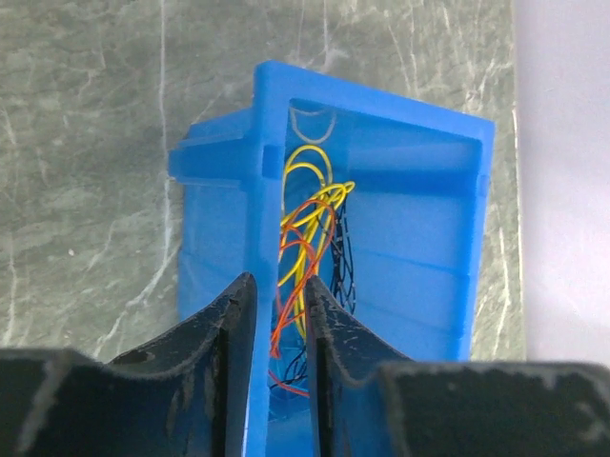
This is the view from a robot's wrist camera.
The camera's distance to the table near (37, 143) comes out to 20 centimetres.
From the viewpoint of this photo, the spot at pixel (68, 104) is 21 centimetres away.
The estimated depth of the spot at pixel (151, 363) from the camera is 7 centimetres.
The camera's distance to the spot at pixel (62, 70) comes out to 20 centimetres.
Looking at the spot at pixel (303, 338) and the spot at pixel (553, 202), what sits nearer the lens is the spot at pixel (303, 338).
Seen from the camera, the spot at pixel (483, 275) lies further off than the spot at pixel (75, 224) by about 24 centimetres.
